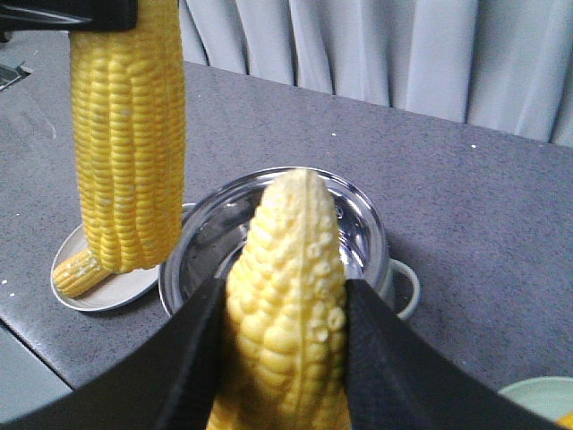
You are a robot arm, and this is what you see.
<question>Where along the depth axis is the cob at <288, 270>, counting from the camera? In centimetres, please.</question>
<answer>10.9 cm.</answer>
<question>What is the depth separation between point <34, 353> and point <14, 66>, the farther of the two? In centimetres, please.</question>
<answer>66.6 cm.</answer>
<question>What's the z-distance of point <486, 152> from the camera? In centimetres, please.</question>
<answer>64.1 cm.</answer>
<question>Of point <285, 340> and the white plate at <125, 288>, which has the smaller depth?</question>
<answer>Point <285, 340>.</answer>
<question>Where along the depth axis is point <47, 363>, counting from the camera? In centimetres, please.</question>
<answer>54.8 cm.</answer>
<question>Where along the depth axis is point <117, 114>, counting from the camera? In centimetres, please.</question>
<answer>18.5 cm.</answer>
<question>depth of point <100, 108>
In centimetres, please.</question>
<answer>18.5 cm.</answer>
